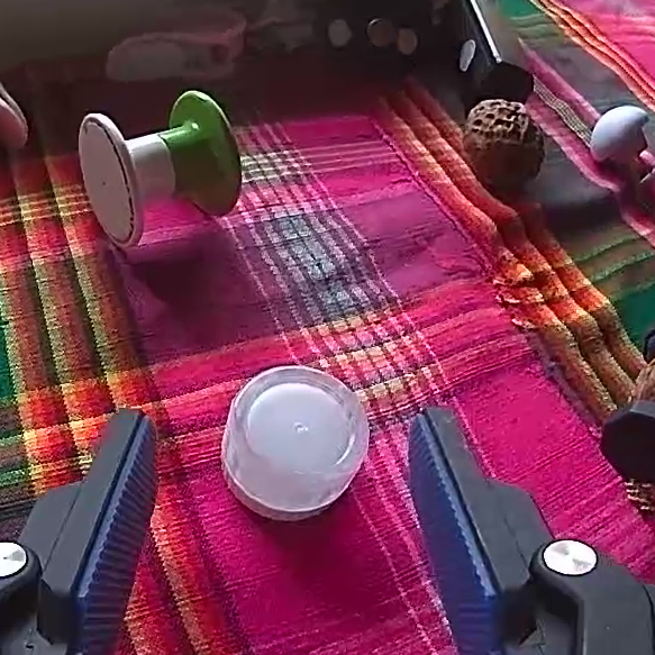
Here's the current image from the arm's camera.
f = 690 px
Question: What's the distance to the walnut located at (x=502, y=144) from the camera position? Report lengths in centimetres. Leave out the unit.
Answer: 20.0

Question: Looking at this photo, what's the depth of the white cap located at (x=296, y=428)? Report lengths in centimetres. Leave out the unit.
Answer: 12.8

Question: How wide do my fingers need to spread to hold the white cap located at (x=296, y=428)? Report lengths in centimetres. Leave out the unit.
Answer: 2.6

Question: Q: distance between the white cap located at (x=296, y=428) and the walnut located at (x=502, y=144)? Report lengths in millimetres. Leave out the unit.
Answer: 117

